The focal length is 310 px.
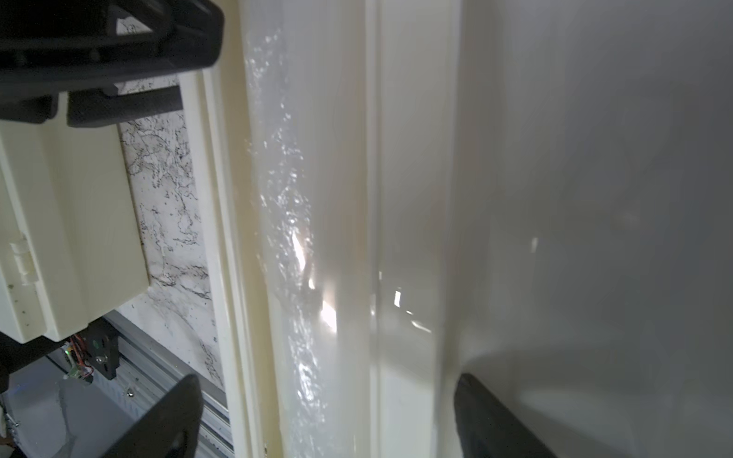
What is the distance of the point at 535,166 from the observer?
87 millimetres

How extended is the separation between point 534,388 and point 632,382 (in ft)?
0.075

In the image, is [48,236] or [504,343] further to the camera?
[48,236]

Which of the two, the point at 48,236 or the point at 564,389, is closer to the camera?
the point at 564,389

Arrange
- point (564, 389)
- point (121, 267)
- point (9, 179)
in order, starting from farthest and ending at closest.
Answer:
point (121, 267)
point (9, 179)
point (564, 389)

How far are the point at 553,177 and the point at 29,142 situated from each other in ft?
0.933

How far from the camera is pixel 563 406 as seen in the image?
0.099m

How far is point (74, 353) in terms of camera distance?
13.98 inches

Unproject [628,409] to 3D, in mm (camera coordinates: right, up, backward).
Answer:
(69, -45, -93)

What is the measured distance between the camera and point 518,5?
7.9 cm

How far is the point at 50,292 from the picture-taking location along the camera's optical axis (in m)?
0.196

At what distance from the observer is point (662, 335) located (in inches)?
3.42

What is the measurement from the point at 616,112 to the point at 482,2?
0.040m

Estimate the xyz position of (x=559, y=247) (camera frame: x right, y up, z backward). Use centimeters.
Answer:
(5.1, -0.5, -9.0)

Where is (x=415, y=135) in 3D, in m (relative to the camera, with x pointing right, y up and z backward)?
(0.013, 0.025, -0.091)

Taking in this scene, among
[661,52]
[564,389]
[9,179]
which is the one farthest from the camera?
[9,179]

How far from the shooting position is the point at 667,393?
0.089 m

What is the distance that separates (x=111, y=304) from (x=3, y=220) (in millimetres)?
90

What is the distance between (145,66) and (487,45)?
0.090 meters

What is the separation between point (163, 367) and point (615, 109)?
0.374 metres

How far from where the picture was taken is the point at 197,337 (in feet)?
0.859

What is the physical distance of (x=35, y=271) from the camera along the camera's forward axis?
19.1cm
